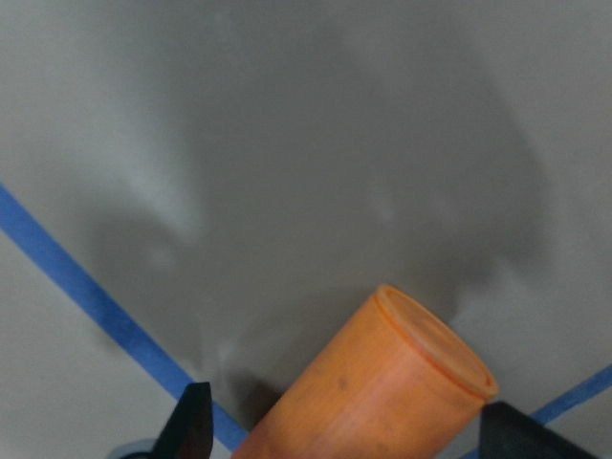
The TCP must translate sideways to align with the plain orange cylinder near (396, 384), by 0.011 m to the right.
